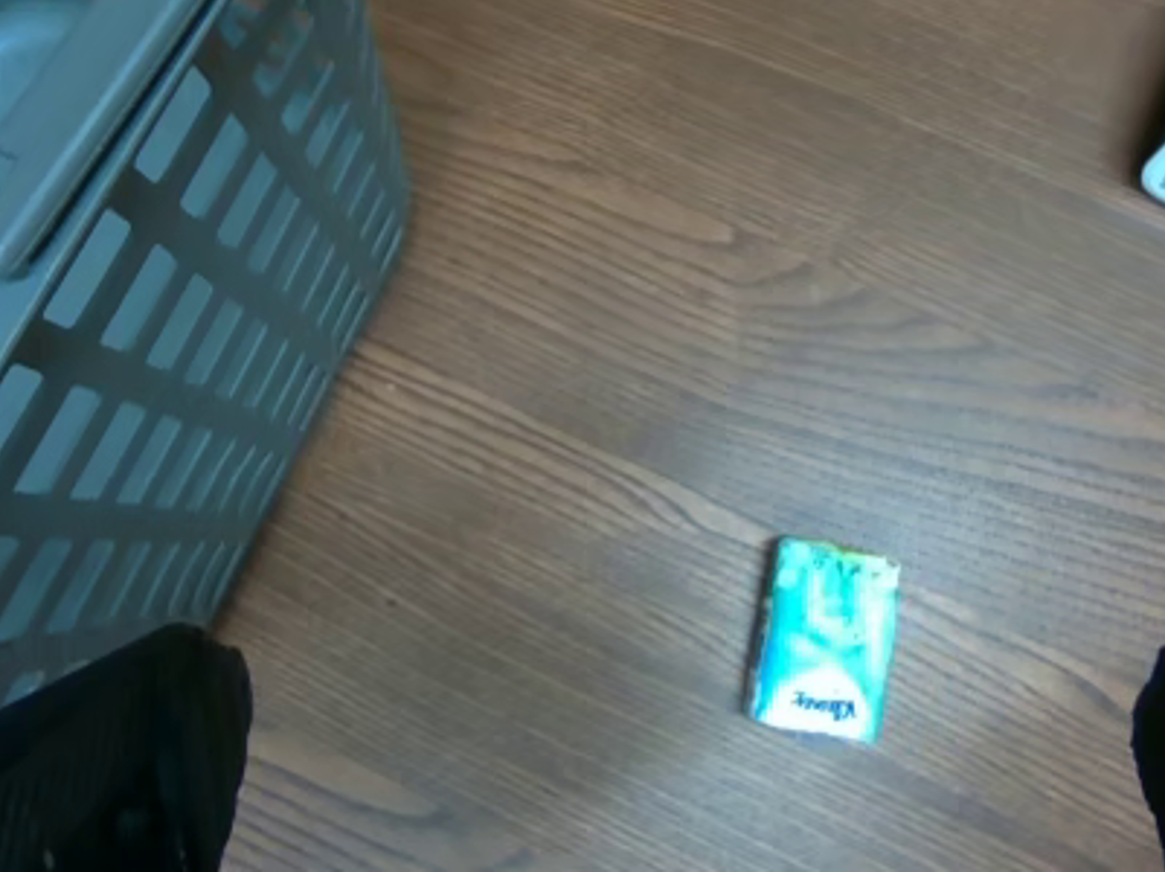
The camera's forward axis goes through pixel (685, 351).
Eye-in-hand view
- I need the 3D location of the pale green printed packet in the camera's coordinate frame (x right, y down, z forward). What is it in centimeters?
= [6.1, 10.5, 38.7]
